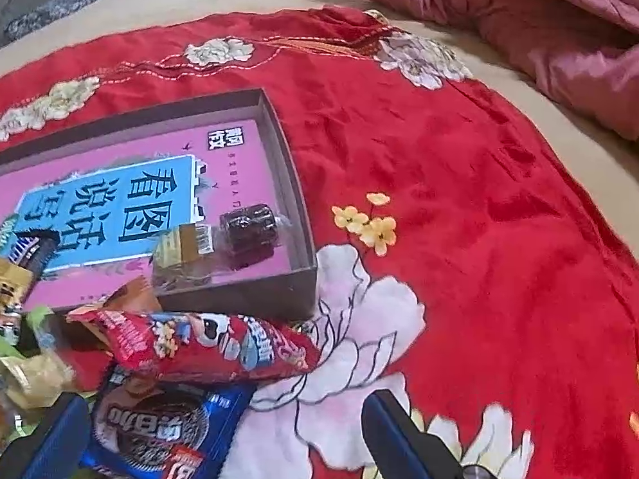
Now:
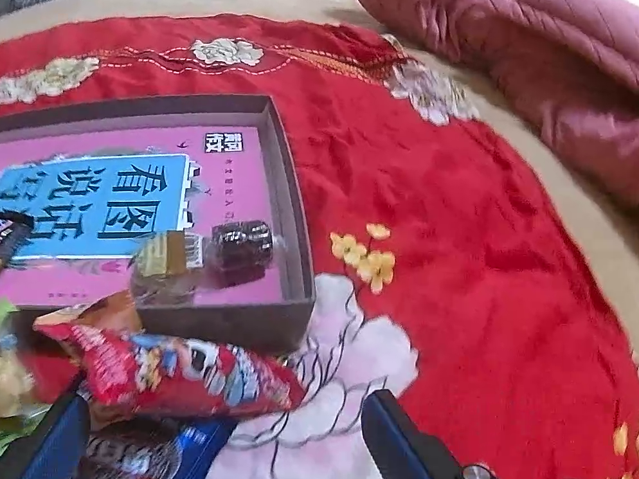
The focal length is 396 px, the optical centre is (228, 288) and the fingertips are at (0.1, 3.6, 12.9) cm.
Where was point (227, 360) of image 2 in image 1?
[239, 327]
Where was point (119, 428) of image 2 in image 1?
[151, 402]
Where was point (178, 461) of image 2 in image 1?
[206, 425]
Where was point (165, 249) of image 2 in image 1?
[179, 242]
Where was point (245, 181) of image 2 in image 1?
[249, 171]
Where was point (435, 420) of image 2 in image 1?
[446, 368]
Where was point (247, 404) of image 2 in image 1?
[264, 367]
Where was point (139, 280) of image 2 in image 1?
[158, 271]
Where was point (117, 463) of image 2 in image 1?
[152, 433]
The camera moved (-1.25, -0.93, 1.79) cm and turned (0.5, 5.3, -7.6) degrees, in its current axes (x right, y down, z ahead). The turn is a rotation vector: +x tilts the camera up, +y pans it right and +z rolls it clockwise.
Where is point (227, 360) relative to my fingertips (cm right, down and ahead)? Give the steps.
In image 1: (239, 327)
Lens distortion: small
With the camera's turn undone = (239, 327) rotated by (-0.5, -5.3, 7.6) degrees = (197, 329)
Disparity in y = 329 - 360 = -31 px
Pixels from centre = 329 - 288 = 41 px
Depth = (focal length · move down - pixels from centre · move ahead) / disparity = (396 · (-0.93) - 41 · 1.79) / (-31) = (-368.28 - 73.39) / (-31) = -441.67 / (-31) = 14.2 cm
Right of the camera = (x - centre x) · depth / focal length = (227 - 228) · 14.2 / 396 = 0.0 cm
Down from the camera = (y - centre y) · depth / focal length = (360 - 288) · 14.2 / 396 = 2.6 cm
From the fingertips = (right, down, depth) - fingertips = (0.0, 2.6, 14.2) - (0.1, 3.6, 12.9) = (-0.1, -1.0, 1.3) cm
Would the fingertips close on that exact spot? maybe
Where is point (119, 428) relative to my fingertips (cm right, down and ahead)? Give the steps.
In image 1: (151, 402)
Lens distortion: too large to triangulate
Depth ≈ 14.4 cm
Right of the camera ≈ -4.3 cm
Down from the camera ≈ 5.5 cm
From the fingertips = (right, down, depth) - fingertips = (-4.3, 5.5, 14.4) - (0.1, 3.6, 12.9) = (-4.4, 1.9, 1.5) cm
Would the fingertips close on that exact spot? no
